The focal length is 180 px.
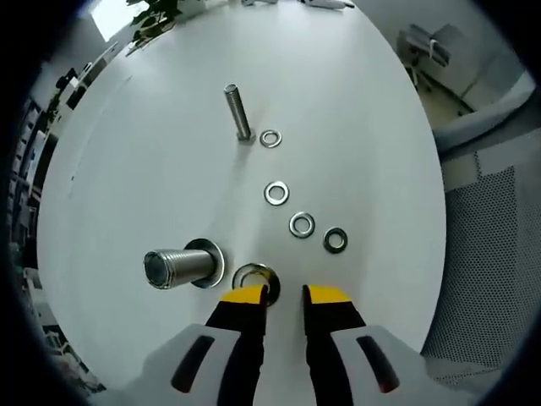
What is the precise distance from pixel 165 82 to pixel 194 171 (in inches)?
7.79

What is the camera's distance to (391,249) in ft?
0.422

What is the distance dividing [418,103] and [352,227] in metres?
0.222

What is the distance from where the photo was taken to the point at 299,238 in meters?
0.132

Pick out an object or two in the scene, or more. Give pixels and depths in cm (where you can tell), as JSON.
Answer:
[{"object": "white tabletop", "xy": [355, 127], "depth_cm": 15.5}, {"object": "thinner stud", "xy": [238, 112], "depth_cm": 11.2}, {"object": "thick threaded stud", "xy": [172, 266], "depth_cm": 6.8}, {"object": "mesh chair", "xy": [495, 246]}]

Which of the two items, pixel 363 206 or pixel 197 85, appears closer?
pixel 363 206

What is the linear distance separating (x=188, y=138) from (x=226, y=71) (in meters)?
0.115

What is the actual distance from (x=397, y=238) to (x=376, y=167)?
0.221ft

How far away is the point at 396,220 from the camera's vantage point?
0.134m

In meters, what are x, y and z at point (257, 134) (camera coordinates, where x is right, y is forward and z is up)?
(-0.023, 0.152, 0.065)

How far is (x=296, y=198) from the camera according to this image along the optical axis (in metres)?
0.139

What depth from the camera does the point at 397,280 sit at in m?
0.122

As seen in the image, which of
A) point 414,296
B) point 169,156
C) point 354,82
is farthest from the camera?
point 354,82

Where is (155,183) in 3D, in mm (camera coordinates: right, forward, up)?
(-126, 143, 22)

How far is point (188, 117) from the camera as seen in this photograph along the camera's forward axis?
0.161m

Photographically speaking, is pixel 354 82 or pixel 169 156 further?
pixel 354 82

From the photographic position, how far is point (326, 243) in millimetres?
130

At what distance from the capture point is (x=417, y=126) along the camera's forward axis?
159mm
